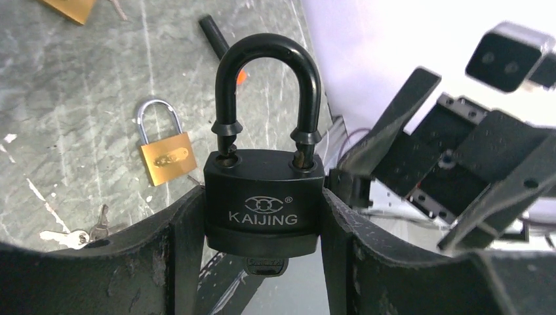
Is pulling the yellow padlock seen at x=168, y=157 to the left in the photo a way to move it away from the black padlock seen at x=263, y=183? Yes.
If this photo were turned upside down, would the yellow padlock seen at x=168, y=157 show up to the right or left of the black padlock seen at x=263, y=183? Right.
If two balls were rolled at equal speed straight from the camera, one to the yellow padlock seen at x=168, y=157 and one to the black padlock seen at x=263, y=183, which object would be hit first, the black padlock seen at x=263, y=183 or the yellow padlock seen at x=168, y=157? The black padlock.
